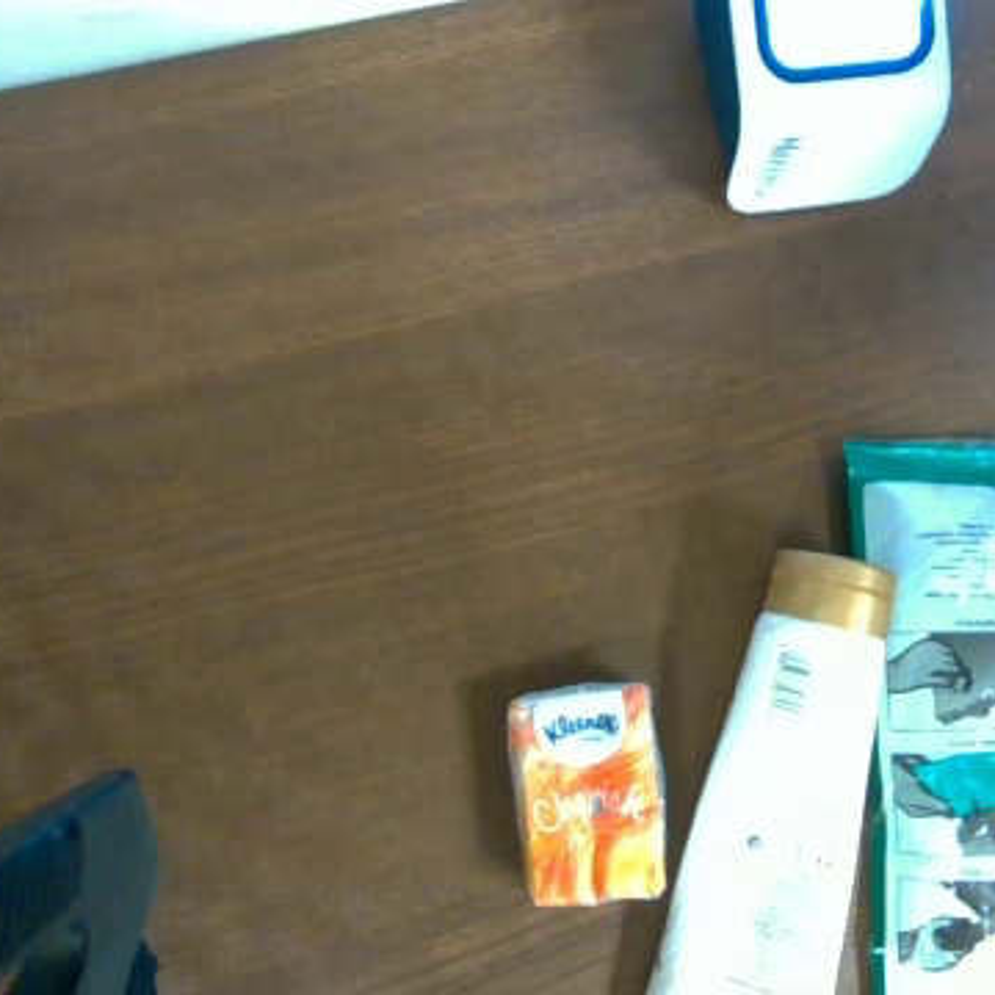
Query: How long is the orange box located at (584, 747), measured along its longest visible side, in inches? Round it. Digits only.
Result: 3
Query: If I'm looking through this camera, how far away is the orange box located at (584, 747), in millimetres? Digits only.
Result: 336
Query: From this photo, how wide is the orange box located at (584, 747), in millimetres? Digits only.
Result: 54
